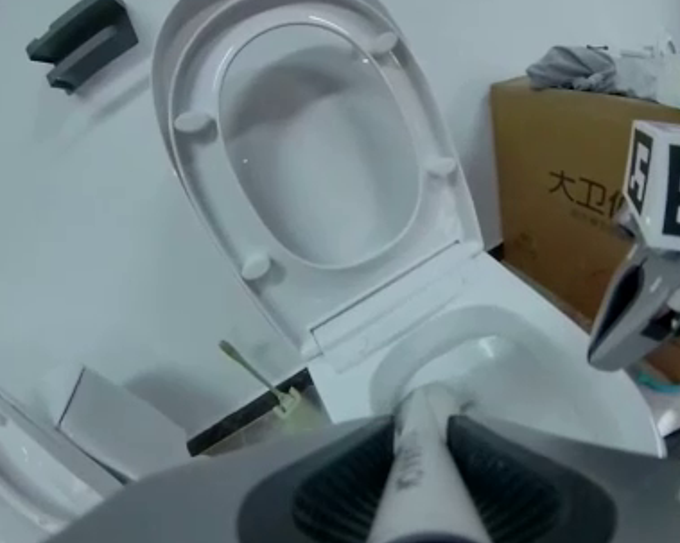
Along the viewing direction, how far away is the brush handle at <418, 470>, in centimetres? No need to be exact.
8 centimetres
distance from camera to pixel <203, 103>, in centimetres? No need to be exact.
28 centimetres
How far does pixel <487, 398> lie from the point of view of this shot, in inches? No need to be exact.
19 inches
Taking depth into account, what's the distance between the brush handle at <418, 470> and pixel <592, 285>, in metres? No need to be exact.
0.83 metres
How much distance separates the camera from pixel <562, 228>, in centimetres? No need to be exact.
58 centimetres
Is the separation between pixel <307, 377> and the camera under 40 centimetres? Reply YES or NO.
NO
